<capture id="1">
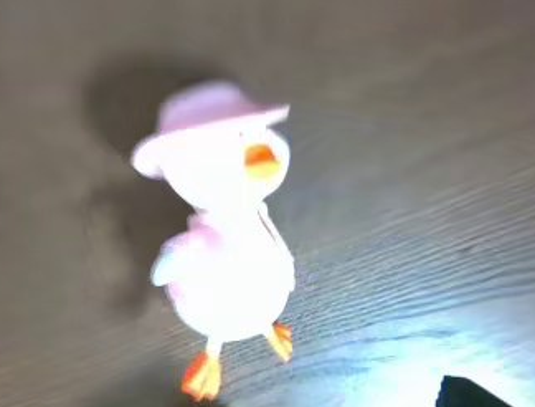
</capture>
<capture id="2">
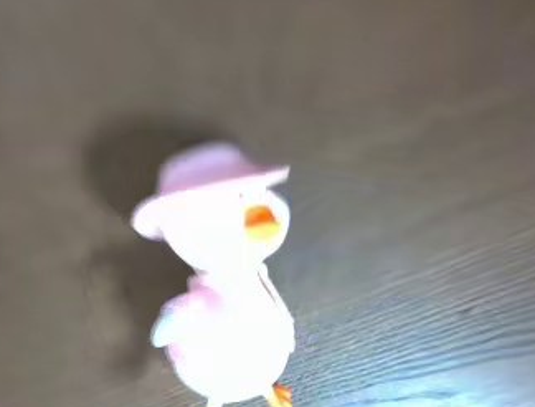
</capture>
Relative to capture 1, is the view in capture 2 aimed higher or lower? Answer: Higher
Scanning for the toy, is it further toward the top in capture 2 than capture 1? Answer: No
